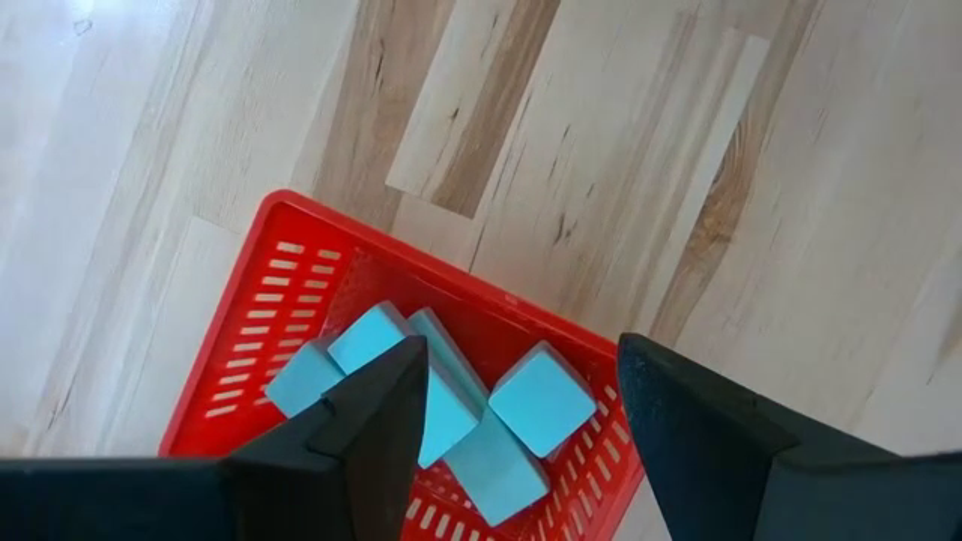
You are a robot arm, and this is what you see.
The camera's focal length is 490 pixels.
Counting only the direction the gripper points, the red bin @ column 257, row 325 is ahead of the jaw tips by 2.8 inches.
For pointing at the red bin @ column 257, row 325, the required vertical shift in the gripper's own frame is down.
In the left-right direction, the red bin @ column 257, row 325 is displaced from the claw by 3.9 inches left.
